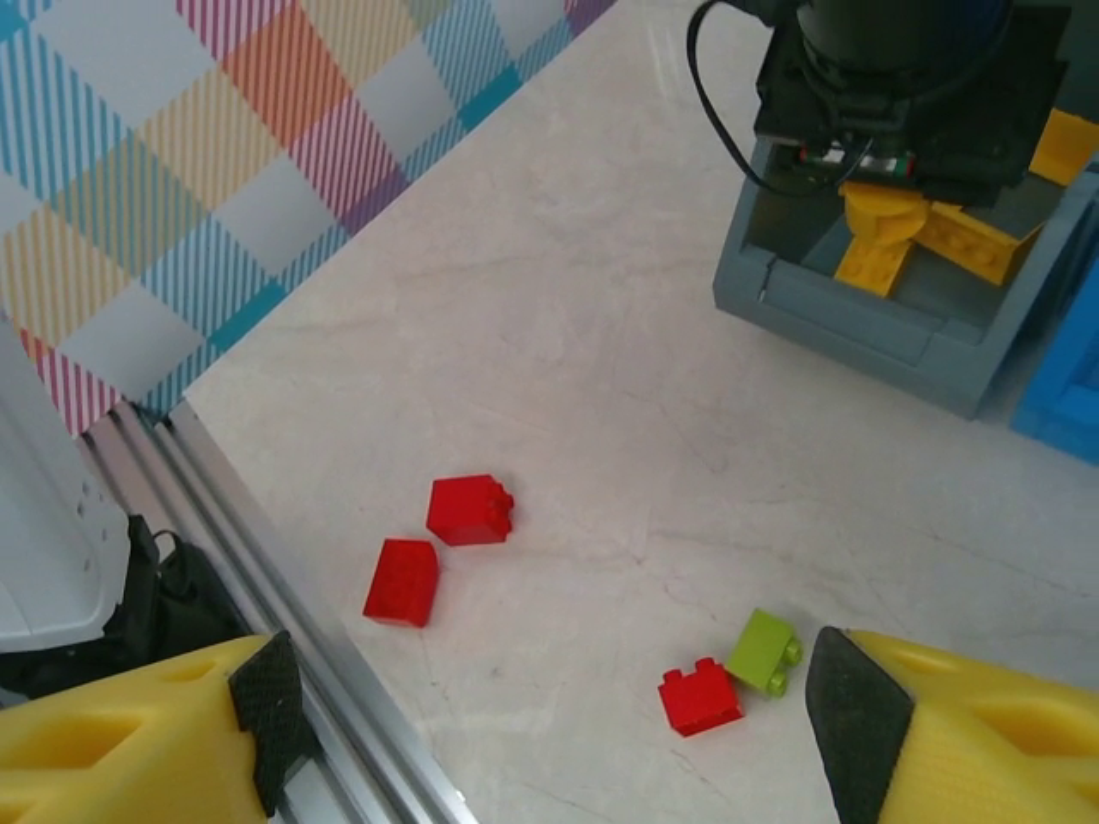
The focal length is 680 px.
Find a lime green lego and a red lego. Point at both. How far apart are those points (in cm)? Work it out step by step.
Lime green lego: at (765, 649), depth ≈ 29.9 cm
Red lego: at (703, 697), depth ≈ 29.8 cm
Difference in the image plane ≈ 3.5 cm
Depth difference = 29.9 - 29.8 = 0.1 cm
Straight-line distance = √(difference in the image plane² + depth difference²) = √(3.5² + 0.1²) = 3.5 cm
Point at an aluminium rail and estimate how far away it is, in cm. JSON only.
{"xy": [260, 550], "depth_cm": 47.2}
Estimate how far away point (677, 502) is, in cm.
38.4
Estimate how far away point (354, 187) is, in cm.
68.0
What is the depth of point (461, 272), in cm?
55.3
